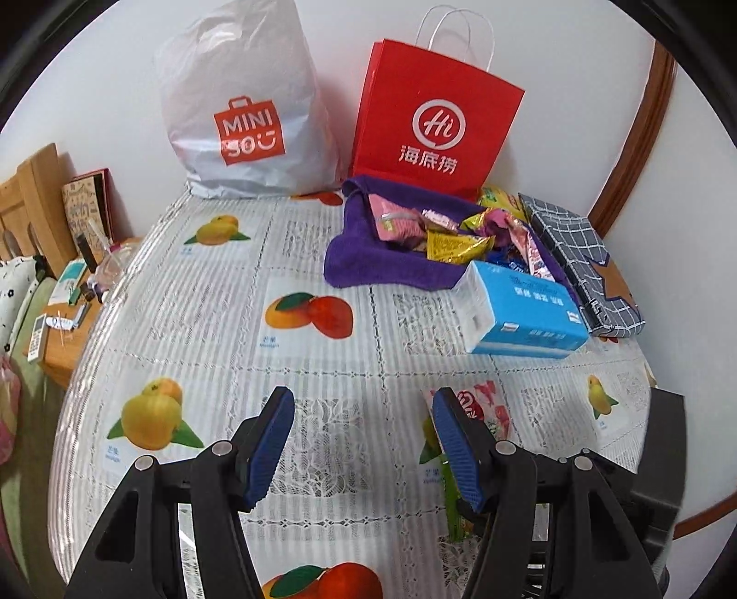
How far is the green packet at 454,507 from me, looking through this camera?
~167 mm.

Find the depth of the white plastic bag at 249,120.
~283 mm.

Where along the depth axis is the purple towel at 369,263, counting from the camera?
~290 mm.

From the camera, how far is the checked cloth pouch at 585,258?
~471 mm.

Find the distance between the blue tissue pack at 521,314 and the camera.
~244 mm.

